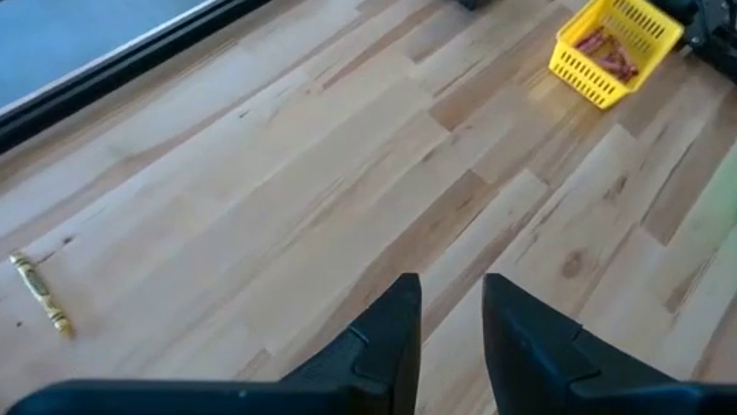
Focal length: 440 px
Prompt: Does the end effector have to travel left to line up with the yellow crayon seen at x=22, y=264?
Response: Yep

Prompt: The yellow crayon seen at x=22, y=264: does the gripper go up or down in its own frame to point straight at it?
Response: Down

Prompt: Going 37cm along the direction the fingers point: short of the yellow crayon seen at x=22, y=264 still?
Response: Nope

